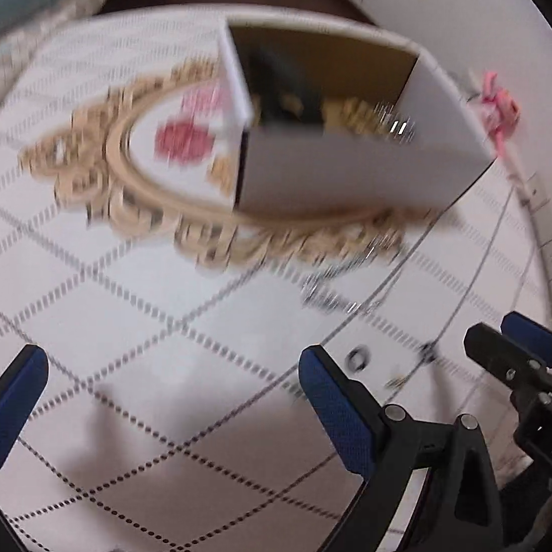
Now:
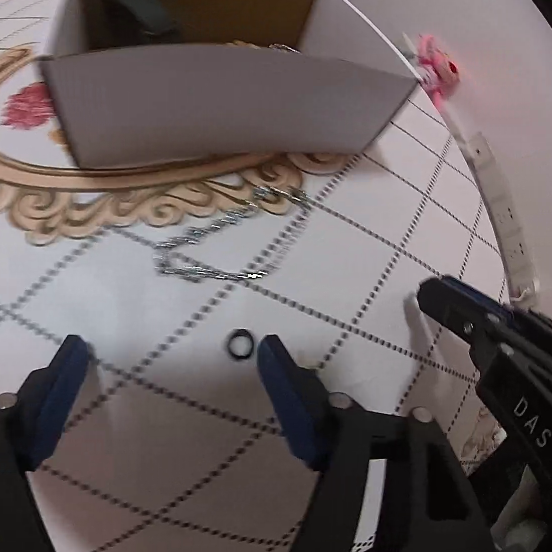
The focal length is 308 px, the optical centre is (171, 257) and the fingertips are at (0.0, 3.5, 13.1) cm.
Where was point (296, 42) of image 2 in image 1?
[396, 100]
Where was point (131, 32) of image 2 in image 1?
[267, 82]
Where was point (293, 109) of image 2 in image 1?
[408, 180]
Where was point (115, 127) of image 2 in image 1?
[282, 184]
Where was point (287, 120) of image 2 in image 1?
[401, 186]
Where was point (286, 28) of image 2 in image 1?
[389, 88]
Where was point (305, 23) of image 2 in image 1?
[404, 86]
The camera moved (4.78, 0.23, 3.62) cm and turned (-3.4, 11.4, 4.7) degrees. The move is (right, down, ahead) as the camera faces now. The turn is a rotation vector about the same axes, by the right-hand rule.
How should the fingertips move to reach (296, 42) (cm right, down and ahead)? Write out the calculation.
In image 1: (396, 100)
Lens distortion: large, but it has little effect on this depth
With the camera's turn undone = (396, 100) rotated by (3.4, -11.4, -4.7) degrees = (306, 81)
Disparity in y = 81 - 42 = 39 px
Pixels from centre = 81 - 257 = -176 px
Depth = (focal length * move down - pixels from centre * move ahead) / disparity = (308 * 0.23 - (-176) * 3.62) / 39 = (70.84 - (-637.12)) / 39 = 707.96 / 39 = 18.2 cm
Right of the camera: about 9.7 cm
Down from the camera: about -16.8 cm
Offset = (right, down, depth) - fingertips = (9.7, -16.8, 18.2) - (0.0, 3.5, 13.1) = (9.7, -20.3, 5.1) cm
If I closed now, would that point be between the fingertips? no
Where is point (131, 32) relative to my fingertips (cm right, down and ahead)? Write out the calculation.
In image 1: (267, 82)
Lens distortion: too large to triangulate
Depth by eye: about 13.8 cm
Right of the camera: about -2.3 cm
Down from the camera: about -12.7 cm
Offset = (right, down, depth) - fingertips = (-2.3, -12.7, 13.8) - (0.0, 3.5, 13.1) = (-2.3, -16.2, 0.7) cm
If I closed now, would that point be between the fingertips? no
